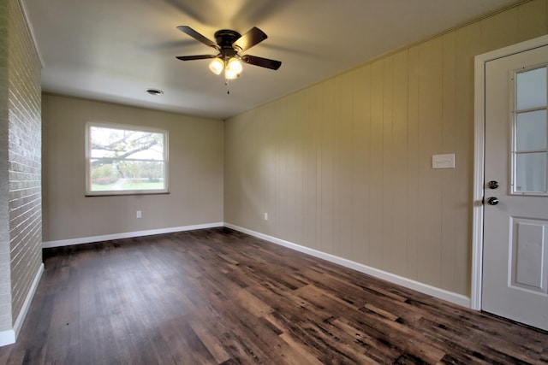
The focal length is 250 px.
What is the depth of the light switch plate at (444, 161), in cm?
229.5
